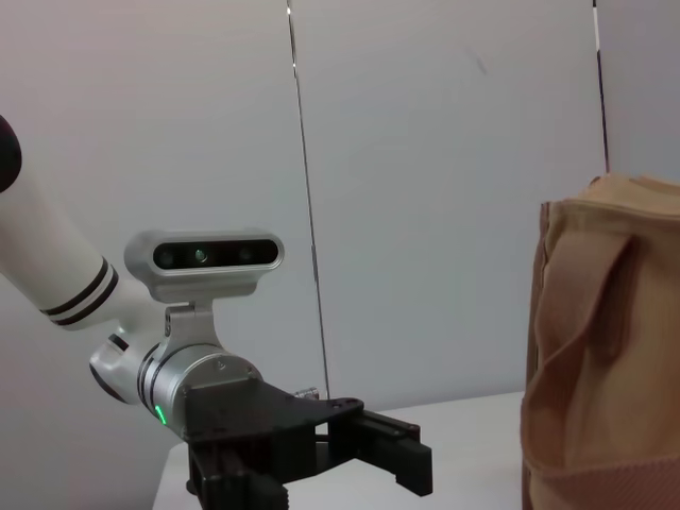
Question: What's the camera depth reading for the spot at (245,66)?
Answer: Approximately 0.777 metres.

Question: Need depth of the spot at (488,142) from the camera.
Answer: The camera is 0.834 metres from the spot at (488,142).

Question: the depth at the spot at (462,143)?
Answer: The spot at (462,143) sits about 0.828 metres away.

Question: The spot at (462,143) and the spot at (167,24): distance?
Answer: The distance is about 0.387 metres.

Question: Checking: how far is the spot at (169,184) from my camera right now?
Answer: Maybe 0.762 metres.

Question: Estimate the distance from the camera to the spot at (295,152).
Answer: 0.789 metres or so.

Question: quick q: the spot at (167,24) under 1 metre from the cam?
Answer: yes

